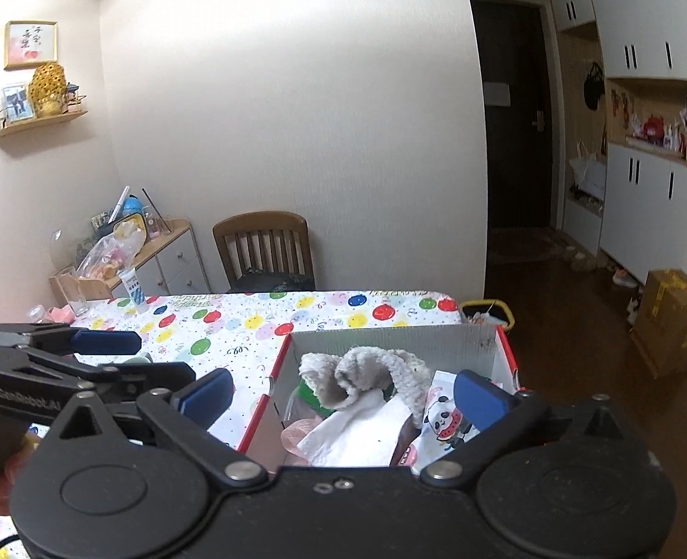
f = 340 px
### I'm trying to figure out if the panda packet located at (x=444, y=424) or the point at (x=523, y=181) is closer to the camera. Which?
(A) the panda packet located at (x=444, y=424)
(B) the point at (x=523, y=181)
A

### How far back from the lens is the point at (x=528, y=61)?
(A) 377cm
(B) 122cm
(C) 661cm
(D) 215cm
D

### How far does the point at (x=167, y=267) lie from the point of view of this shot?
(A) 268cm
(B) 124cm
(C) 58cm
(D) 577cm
B

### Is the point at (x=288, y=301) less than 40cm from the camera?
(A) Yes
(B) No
B

